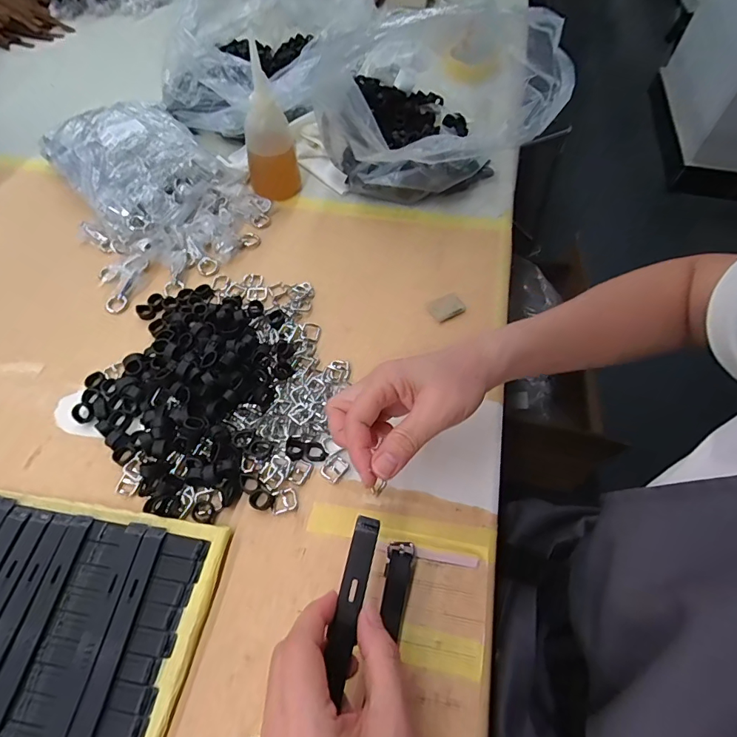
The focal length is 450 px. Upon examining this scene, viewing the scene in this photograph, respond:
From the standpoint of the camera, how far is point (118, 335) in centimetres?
47.3

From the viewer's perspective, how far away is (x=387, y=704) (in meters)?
0.231

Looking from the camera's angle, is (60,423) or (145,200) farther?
(145,200)

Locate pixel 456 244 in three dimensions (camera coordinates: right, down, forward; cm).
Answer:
(10.8, -15.1, 54.7)

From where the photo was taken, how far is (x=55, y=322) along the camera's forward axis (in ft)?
1.594

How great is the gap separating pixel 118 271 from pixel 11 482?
0.242 meters

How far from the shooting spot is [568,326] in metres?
0.364

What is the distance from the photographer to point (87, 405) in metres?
0.413

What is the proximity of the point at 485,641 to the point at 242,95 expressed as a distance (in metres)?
0.638

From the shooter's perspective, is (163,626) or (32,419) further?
(32,419)

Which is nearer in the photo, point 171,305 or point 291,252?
point 171,305

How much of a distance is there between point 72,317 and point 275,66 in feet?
1.662

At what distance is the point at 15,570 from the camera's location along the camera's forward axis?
13.25 inches

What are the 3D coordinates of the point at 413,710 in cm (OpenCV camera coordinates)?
(3.0, 22.7, 29.8)

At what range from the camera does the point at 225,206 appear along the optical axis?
57.0 centimetres

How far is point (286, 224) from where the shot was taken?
1.871 feet

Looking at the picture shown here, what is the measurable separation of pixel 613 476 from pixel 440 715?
0.879 metres

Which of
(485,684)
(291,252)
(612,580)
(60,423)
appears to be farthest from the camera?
(291,252)

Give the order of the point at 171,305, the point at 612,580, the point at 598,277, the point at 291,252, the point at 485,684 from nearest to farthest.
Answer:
the point at 612,580 → the point at 485,684 → the point at 171,305 → the point at 291,252 → the point at 598,277

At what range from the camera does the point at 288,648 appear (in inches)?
9.36

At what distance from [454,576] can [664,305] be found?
27.5cm

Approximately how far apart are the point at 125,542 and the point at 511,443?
0.871 meters

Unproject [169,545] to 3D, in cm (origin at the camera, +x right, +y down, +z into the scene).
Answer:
(-15.3, 13.6, 34.5)
